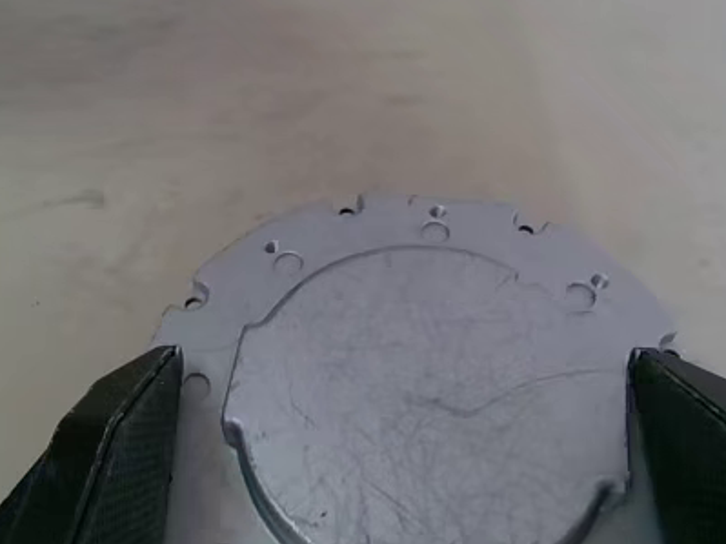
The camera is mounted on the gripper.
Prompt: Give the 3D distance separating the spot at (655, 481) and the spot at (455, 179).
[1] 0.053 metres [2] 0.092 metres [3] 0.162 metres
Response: 2

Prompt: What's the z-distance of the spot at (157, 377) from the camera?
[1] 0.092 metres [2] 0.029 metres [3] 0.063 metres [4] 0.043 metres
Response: 1

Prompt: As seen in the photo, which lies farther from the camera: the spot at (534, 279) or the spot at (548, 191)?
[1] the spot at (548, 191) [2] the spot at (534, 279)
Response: 1

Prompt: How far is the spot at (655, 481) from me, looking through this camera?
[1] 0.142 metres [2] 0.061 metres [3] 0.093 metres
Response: 3

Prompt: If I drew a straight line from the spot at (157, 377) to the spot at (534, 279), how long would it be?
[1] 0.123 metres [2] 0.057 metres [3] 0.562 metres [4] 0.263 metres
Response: 2

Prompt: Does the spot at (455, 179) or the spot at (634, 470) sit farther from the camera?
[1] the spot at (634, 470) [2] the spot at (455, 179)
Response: 2

